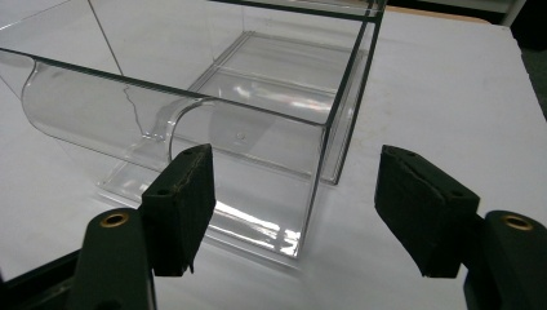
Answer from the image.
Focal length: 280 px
range to the spot at pixel column 396, row 27 (centimetres):
35.4
range to the spot at pixel column 124, row 202 (centimetres):
18.0
range to the spot at pixel column 507, row 66 (centimetres):
29.2
range to the spot at pixel column 444, row 94 (centimetres):
25.9
range to the spot at pixel column 409, row 109 (centimetres):
24.5
range to the spot at pixel column 174, row 61 (centimetres):
23.3
the spot at pixel column 62, row 18 depth from viewpoint (centimetres):
14.4
